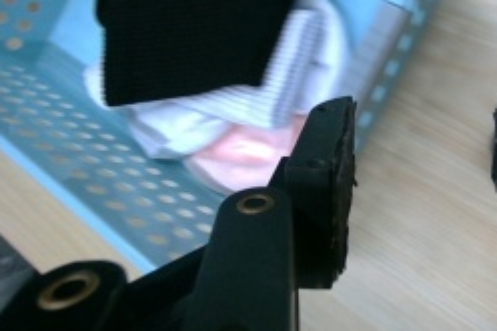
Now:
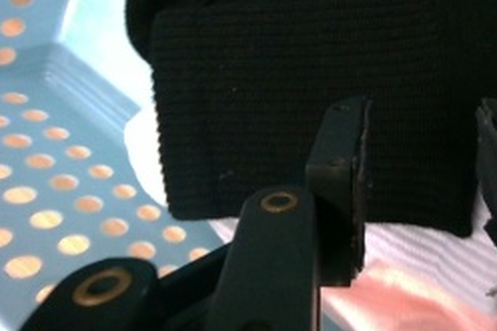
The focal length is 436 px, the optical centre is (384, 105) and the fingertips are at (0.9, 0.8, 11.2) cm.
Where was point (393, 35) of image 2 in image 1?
out of view
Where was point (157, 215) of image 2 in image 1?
[98, 128]
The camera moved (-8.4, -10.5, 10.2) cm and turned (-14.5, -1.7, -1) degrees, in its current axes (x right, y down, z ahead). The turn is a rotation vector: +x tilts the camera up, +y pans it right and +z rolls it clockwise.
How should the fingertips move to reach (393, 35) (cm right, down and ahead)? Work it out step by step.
Same point in image 1: out of view, so can't triangulate
Depth by eye ~ 12.6 cm
Right of the camera = (x - centre x) * depth / focal length = (393 - 384) * 12.6 / 436 = 0.3 cm
Down from the camera = (y - centre y) * depth / focal length = (35 - 105) * 12.6 / 436 = -2.0 cm
From the fingertips = (right, down, depth) - fingertips = (0.3, -2.0, 12.6) - (0.9, 0.8, 11.2) = (-0.6, -2.8, 1.4) cm
If I closed now, would that point be between the fingertips? no
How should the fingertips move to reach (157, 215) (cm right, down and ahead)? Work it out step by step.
Same point in image 1: (98, 128)
Lens distortion: small
With the camera's turn undone = (98, 128) rotated by (14.5, 1.7, 1) degrees = (111, 12)
Parallax in y = 12 - 215 = -203 px
Pixels from centre = 12 - 105 = -93 px
Depth = (focal length * move down - pixels from centre * move ahead) / parallax = (436 * (-10.5) - (-93) * 10.2) / (-203) = (-4578 - (-948.6)) / (-203) = -3629.4 / (-203) = 17.9 cm
Right of the camera = (x - centre x) * depth / focal length = (157 - 384) * 17.9 / 436 = -9.3 cm
Down from the camera = (y - centre y) * depth / focal length = (215 - 105) * 17.9 / 436 = 4.5 cm
From the fingertips = (right, down, depth) - fingertips = (-9.3, 4.5, 17.9) - (0.9, 0.8, 11.2) = (-10.2, 3.7, 6.7) cm
If I closed now, would that point be between the fingertips? no
